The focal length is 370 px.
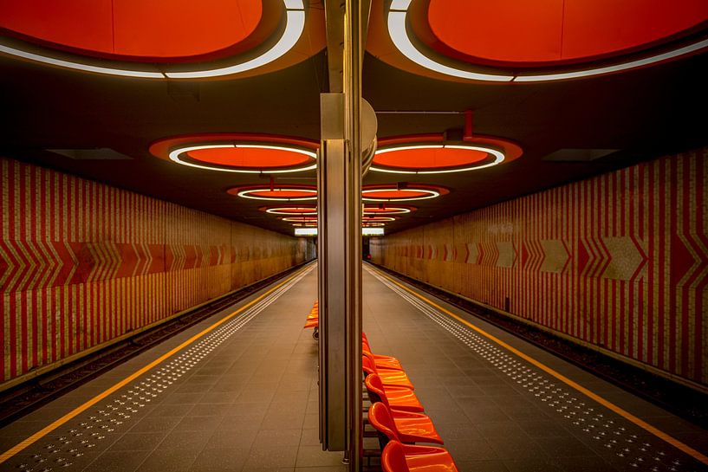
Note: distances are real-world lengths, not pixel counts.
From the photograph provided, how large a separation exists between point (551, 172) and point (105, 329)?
9113 mm

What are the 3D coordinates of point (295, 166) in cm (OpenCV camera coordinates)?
(-99, -116, 612)

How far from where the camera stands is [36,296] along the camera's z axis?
5715 millimetres

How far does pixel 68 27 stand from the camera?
7.25ft

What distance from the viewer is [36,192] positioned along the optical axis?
5711 millimetres

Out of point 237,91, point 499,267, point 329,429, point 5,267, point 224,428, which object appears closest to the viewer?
point 329,429

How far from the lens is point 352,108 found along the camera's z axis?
1.09 m

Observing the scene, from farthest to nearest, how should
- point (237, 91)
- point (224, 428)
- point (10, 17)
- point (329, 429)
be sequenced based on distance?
point (224, 428), point (237, 91), point (10, 17), point (329, 429)

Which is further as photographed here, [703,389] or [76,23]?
[703,389]

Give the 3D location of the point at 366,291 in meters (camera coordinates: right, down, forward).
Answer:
(0.55, 2.53, 16.67)

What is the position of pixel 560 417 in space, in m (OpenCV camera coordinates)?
(2.39, 2.10, 4.24)

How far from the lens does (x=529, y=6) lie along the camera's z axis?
219 centimetres

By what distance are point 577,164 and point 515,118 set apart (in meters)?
2.75

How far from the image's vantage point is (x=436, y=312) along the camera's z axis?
11203 millimetres

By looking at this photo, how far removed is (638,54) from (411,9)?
1619 millimetres

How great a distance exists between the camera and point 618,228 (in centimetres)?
630

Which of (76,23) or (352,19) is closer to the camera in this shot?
(352,19)

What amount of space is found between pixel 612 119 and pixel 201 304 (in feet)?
40.5

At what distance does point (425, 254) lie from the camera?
19641 mm

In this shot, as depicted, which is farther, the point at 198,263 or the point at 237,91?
the point at 198,263

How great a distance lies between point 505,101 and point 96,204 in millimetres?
7562

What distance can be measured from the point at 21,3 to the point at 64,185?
5355 millimetres

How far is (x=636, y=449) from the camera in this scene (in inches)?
141
